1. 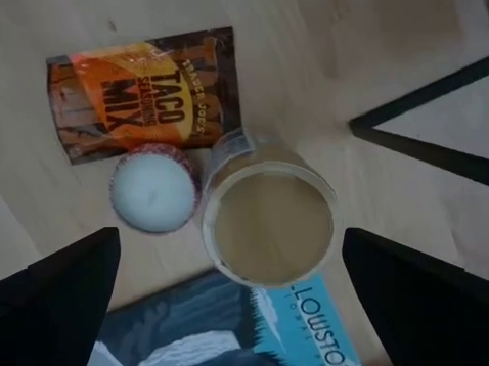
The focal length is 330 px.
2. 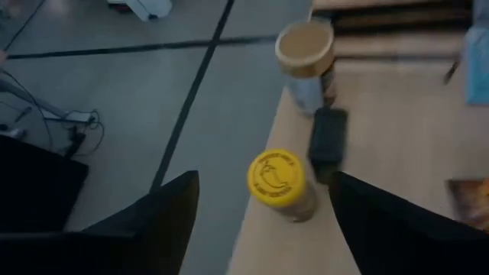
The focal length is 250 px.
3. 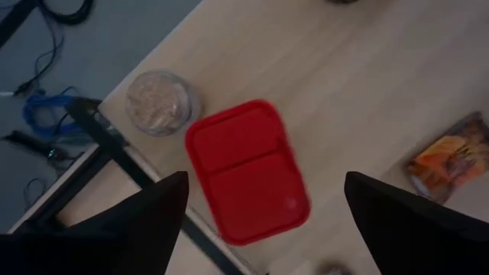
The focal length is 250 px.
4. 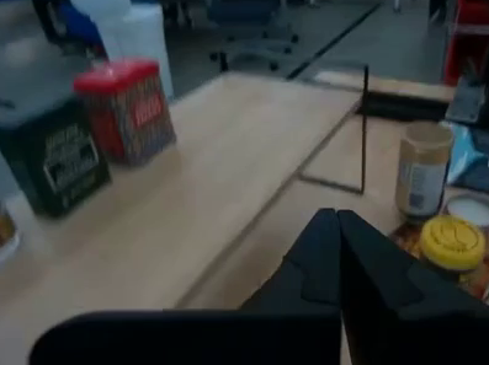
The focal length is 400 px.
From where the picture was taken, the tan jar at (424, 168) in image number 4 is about 43.9 cm away.
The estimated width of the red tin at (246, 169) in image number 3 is 4.7 cm.
